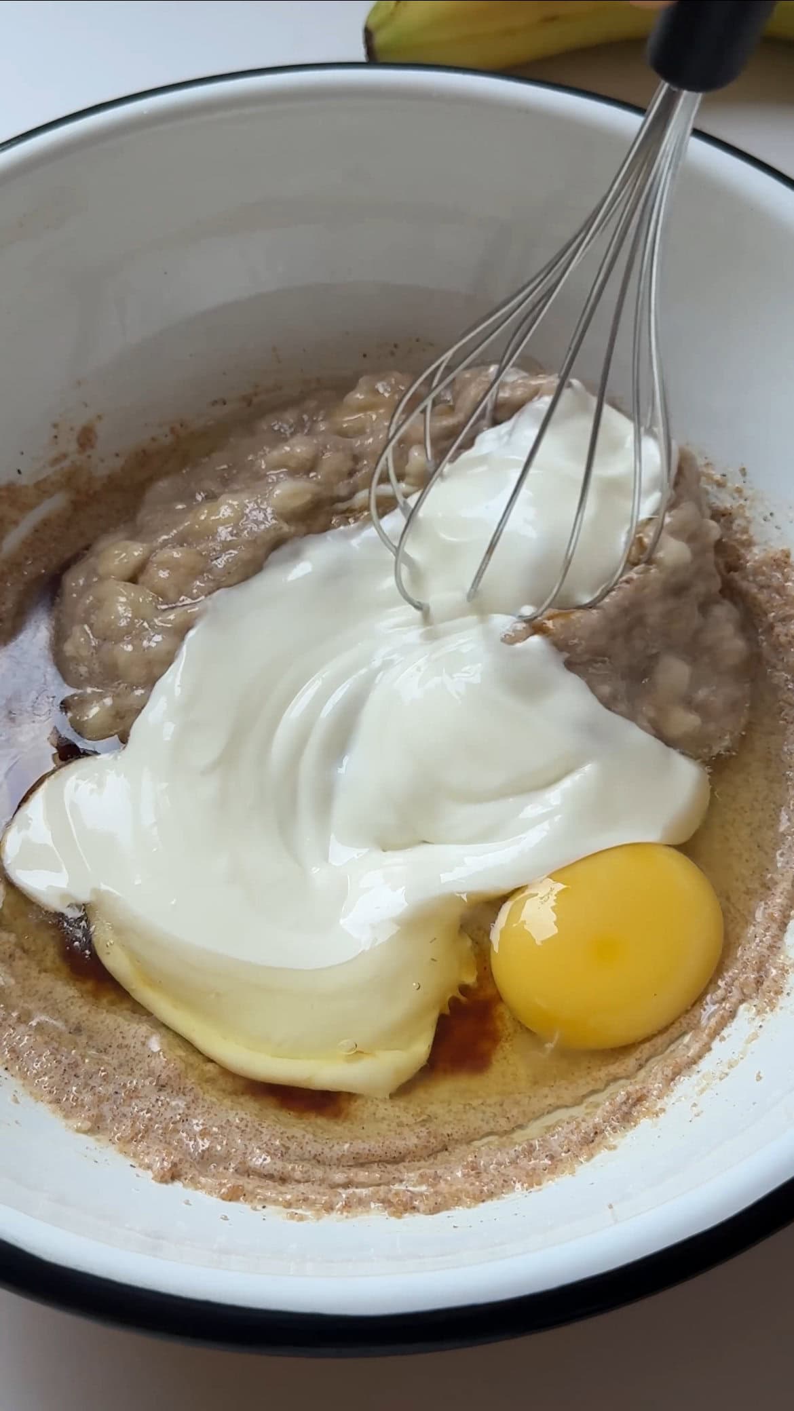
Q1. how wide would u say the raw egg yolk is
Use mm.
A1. Approximately 42 mm.

